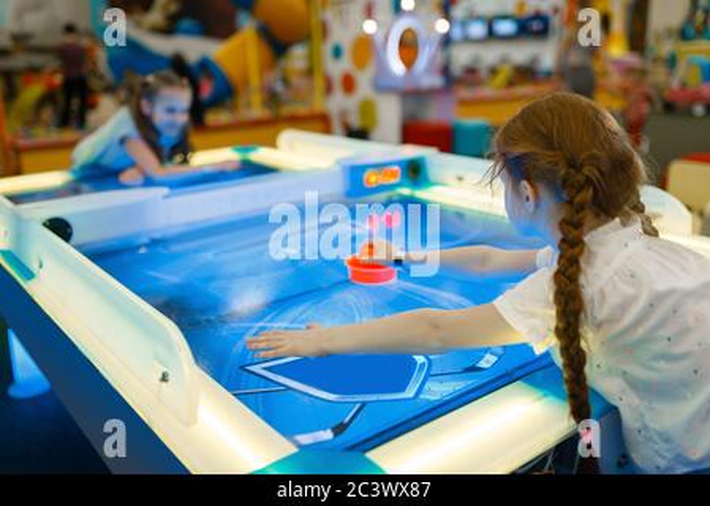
Of the two, the red puck and the spot at 677,429, the one nearest the camera is the spot at 677,429.
The distance from the spot at 195,317 to the red puck seen at 369,272 is 36 cm.
The camera is separated from the spot at 536,424 by 143 cm.
Of the spot at 676,342 and the spot at 195,317, the one in front from the camera's view is the spot at 676,342.
